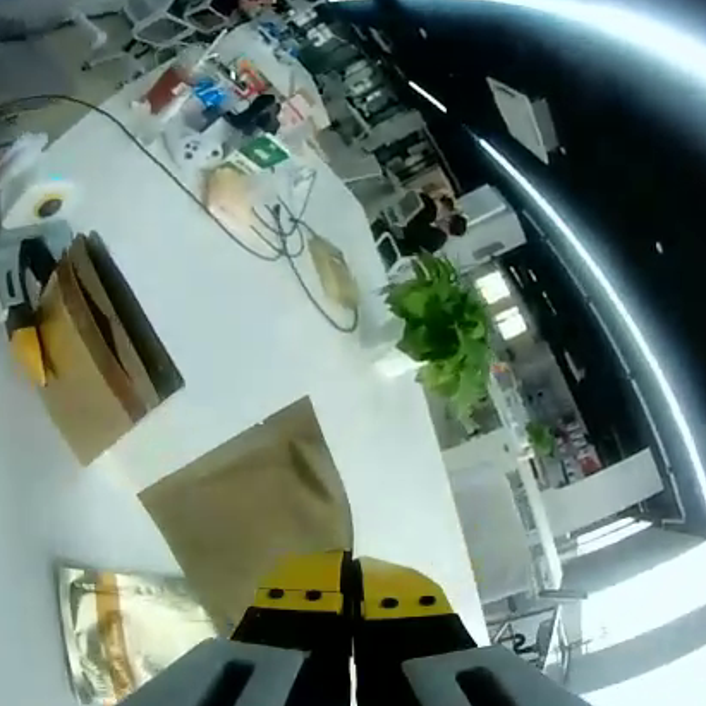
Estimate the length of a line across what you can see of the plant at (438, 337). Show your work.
Physical span ≈ 19.7 cm
Opposite edges: (416, 358), (479, 302)
Apparent span = √((479 - 416)² + (358 - 302)²) = 84 px
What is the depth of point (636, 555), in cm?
341.2
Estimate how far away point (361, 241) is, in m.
1.393
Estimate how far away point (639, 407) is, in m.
4.312
